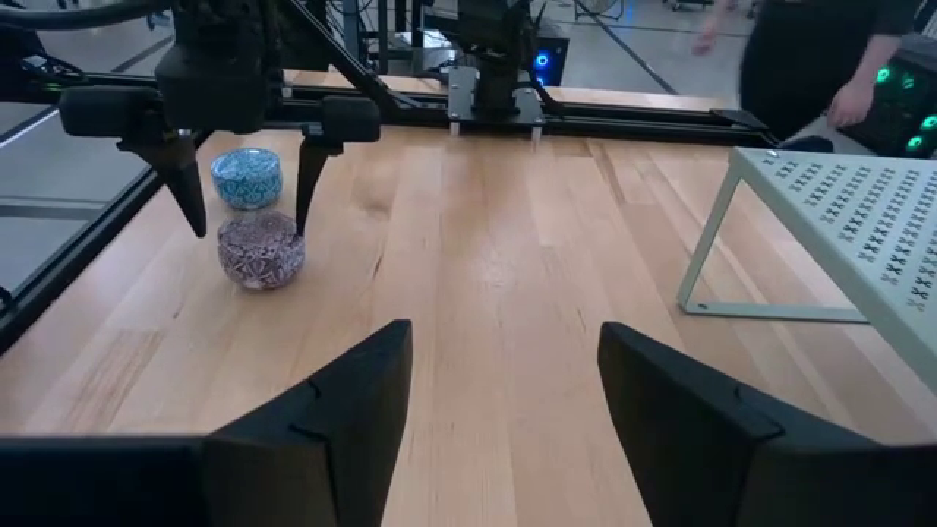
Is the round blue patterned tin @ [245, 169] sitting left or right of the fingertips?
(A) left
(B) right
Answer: A
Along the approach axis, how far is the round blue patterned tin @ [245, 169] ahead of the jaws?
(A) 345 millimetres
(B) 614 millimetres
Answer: A
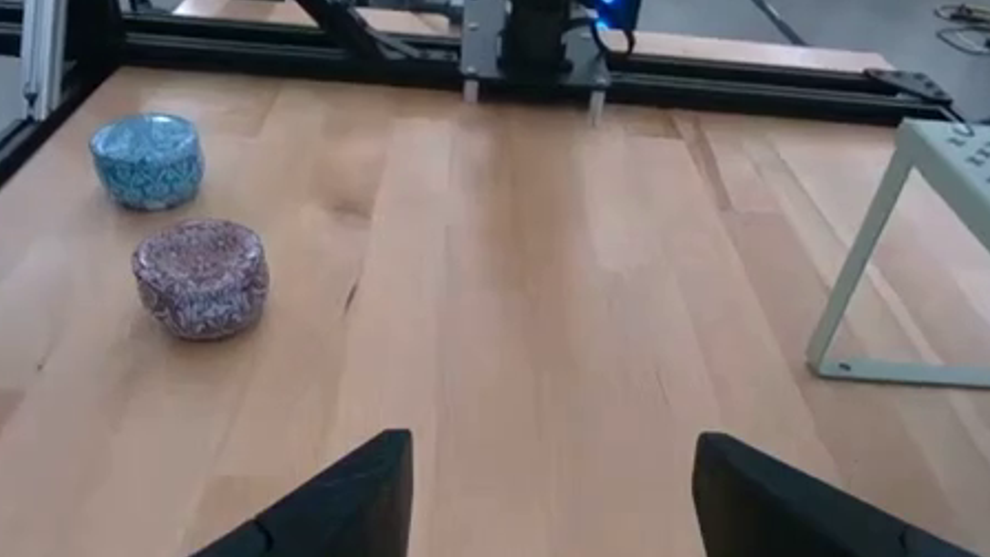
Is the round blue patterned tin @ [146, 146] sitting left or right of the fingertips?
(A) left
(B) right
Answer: A
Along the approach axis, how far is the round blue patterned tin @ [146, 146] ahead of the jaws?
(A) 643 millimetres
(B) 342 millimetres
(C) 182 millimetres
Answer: B
